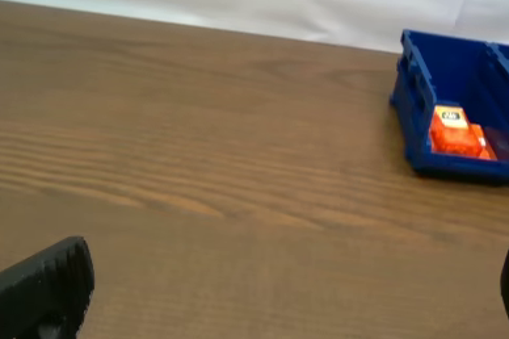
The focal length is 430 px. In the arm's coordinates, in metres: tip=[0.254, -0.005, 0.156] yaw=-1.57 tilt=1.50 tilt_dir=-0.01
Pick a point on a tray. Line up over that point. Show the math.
Tray: at (475, 70)
Where the gripper would land: below the picture
Error right in the picture ≈ 0.197 m
Error up in the picture ≈ 0.373 m
Picture right, in the arm's axes = (cos(yaw), sin(yaw)) = (cos(-1.57), sin(-1.57)) = (0.001, -1.000)
Picture up, in the arm's axes = (-sin(yaw), cos(yaw)) = (1.000, 0.001)
Move = error right * picture right + error up * picture up = 0.197 * (0.001, -1.000) + 0.373 * (1.000, 0.001) = (0.373, -0.197) m
Target = tip + move = (0.254, -0.005) + (0.373, -0.197) = (0.627, -0.202) m
Length of the move = sqrt(0.373^2 + (-0.197)^2) = 0.422 m
Lined up before the move (within 0.02 m)? 0.422 >= 0.02, so no
